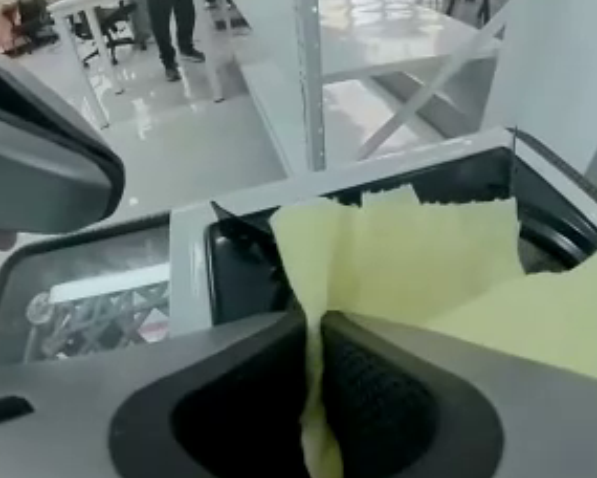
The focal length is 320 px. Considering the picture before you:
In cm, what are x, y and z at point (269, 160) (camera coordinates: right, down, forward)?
(-13.6, -35.0, 138.7)

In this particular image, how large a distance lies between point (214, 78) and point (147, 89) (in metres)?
0.652

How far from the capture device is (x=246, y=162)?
1400mm

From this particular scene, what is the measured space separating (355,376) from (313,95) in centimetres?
54.4

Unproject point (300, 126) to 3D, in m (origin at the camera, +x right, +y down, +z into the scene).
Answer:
(0.005, -0.455, 1.229)

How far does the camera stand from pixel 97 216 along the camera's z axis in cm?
9.4

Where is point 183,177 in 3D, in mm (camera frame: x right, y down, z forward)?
(-530, -267, 1384)

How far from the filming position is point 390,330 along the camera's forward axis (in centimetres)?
9.8

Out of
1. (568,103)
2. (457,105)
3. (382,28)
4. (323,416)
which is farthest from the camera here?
(457,105)

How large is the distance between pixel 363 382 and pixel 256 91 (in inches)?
62.24

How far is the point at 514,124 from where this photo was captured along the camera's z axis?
591mm

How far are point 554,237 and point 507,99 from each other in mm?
619

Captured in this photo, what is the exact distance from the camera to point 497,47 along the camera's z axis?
1.918 ft

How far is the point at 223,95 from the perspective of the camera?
1.776 meters

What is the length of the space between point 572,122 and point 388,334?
29.77 inches

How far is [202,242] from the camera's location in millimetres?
175

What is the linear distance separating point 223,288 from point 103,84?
2714 millimetres

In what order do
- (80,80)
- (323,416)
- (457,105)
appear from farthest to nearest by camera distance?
(80,80) > (457,105) > (323,416)

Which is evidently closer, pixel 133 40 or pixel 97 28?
pixel 97 28

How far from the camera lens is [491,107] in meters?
0.630

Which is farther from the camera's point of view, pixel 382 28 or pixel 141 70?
pixel 141 70

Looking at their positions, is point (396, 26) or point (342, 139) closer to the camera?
point (396, 26)

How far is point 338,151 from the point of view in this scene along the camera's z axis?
1105 mm
